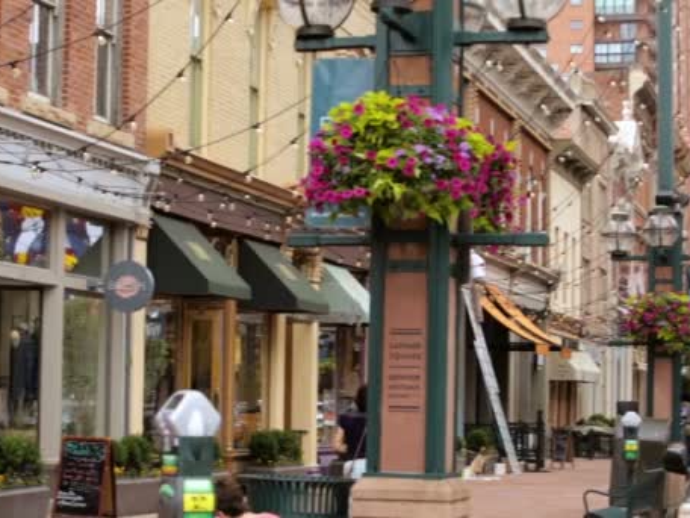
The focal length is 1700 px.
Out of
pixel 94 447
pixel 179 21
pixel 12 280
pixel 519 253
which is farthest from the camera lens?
pixel 519 253

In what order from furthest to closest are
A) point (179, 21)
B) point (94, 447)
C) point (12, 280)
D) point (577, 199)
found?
point (577, 199)
point (179, 21)
point (12, 280)
point (94, 447)

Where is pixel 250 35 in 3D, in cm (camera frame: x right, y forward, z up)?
(-146, 2628, 345)

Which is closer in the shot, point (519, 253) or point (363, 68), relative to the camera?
point (363, 68)

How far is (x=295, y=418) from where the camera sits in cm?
2909

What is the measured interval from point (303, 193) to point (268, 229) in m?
14.6

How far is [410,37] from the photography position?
40.1ft

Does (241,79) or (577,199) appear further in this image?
(577,199)

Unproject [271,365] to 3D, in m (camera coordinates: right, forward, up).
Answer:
(-1.20, 27.74, -1.74)

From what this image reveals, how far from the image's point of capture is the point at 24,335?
19.9 metres

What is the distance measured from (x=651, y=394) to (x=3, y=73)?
13.9 m

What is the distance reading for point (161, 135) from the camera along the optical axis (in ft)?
73.0

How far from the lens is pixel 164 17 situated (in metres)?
22.8

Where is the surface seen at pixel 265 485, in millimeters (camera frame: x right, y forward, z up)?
(-586, 12565, -1670)

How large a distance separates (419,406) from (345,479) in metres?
0.98

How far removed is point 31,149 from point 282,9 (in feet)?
23.8

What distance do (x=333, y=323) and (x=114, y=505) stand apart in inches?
570

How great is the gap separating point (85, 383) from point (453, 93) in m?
10.4

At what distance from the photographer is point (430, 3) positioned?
1225 centimetres

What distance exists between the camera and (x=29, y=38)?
1937 cm

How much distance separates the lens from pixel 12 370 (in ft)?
64.5

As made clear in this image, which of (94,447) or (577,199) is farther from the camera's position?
(577,199)

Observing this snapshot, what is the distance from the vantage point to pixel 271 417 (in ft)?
90.1
